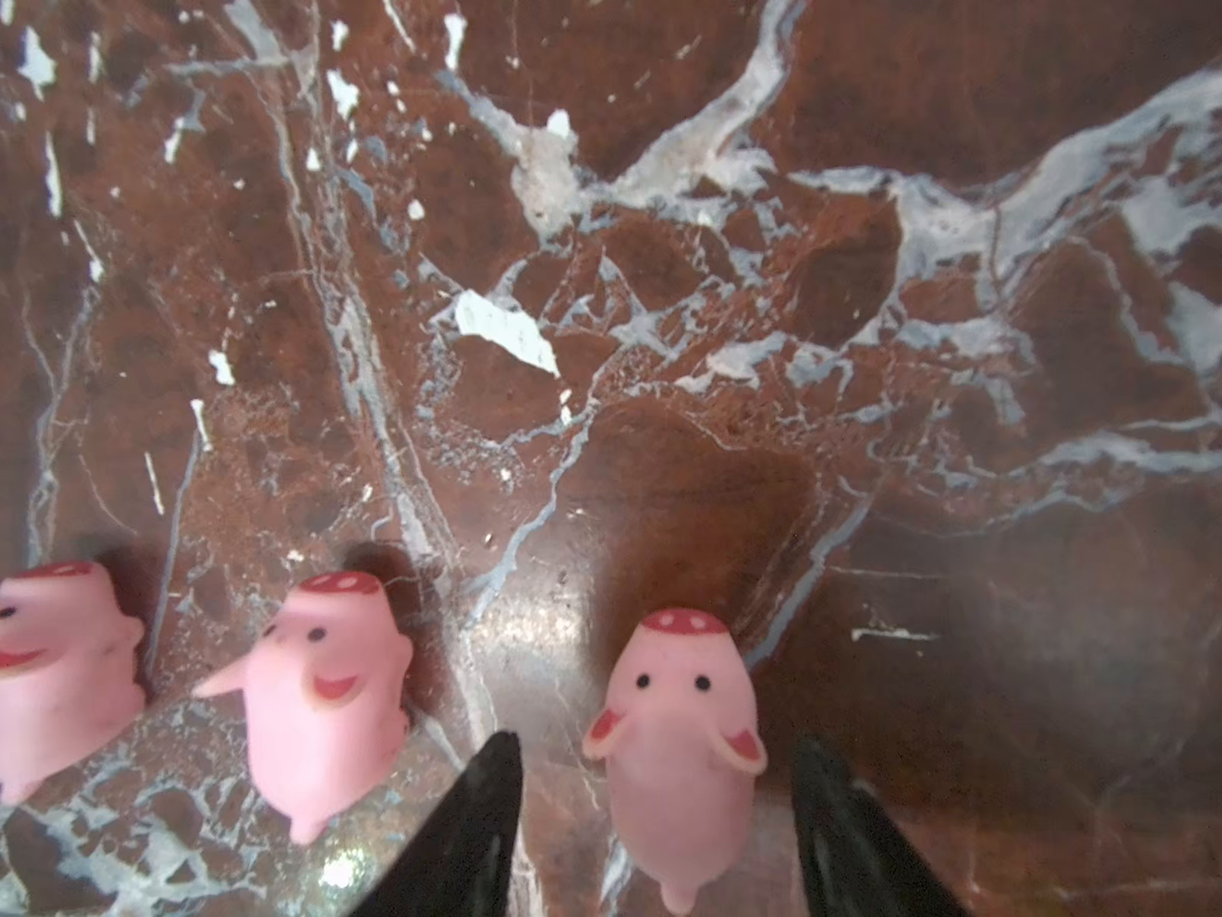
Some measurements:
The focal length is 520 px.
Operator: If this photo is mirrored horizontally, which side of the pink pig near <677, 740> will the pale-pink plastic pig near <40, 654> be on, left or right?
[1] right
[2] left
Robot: [1]
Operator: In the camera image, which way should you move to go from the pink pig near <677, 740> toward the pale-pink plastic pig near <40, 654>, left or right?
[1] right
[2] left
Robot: [2]
